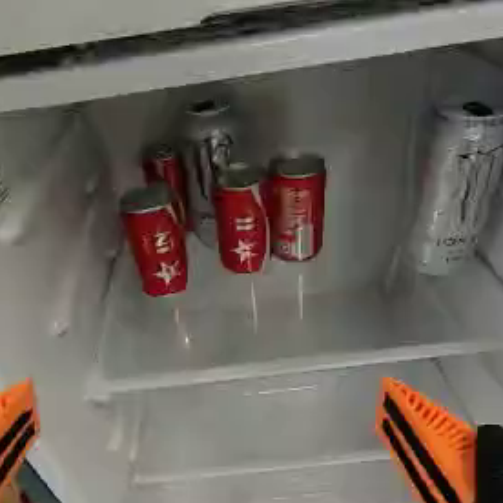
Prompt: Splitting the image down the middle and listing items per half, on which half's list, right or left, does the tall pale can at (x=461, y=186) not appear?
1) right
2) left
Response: 2

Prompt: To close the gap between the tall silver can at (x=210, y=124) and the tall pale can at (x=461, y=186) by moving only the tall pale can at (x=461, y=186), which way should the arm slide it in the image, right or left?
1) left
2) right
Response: 1

